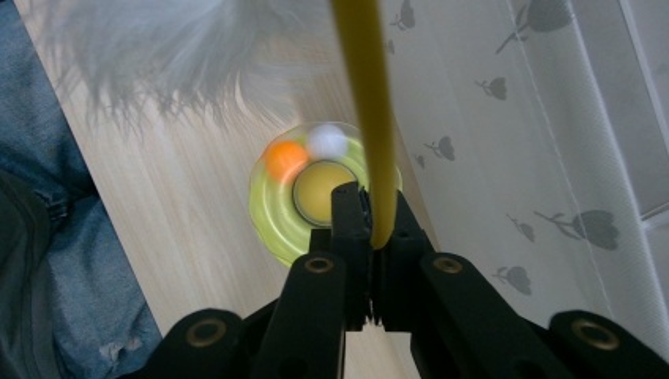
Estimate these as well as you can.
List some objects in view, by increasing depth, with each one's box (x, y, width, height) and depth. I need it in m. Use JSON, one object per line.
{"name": "white patterned curtain", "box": [383, 0, 286, 358], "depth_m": 0.162}
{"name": "white fluffy fur", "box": [43, 0, 288, 118], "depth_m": 0.299}

